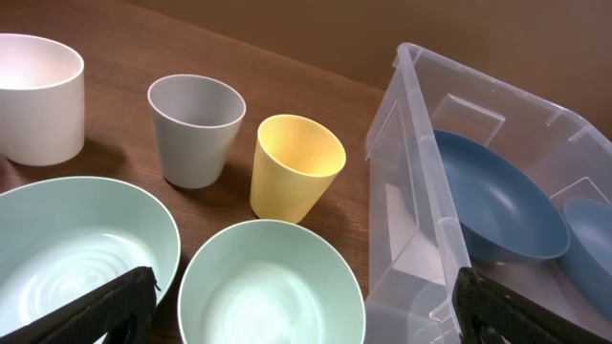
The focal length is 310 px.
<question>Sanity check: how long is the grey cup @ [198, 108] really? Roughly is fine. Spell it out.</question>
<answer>One hundred millimetres</answer>
